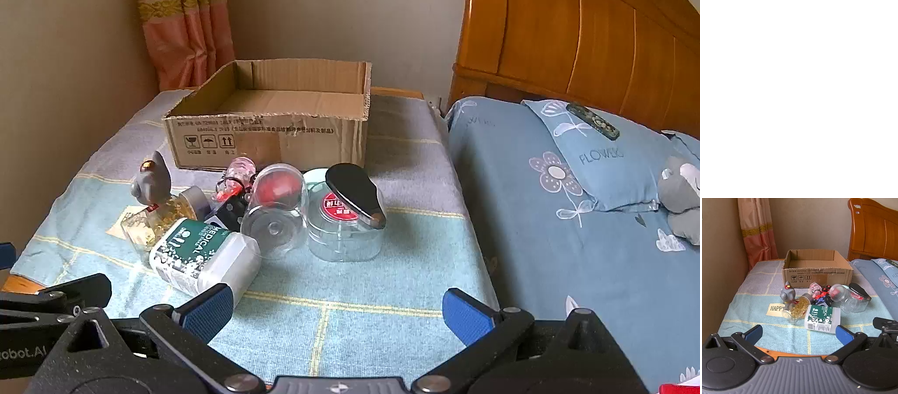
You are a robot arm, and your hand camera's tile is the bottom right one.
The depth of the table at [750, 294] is 38.5 cm.
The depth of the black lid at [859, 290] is 31.1 cm.
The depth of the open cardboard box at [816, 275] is 37.3 cm.
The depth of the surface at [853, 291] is 31.5 cm.
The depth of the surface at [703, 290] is 39.7 cm.
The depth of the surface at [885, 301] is 49.3 cm.
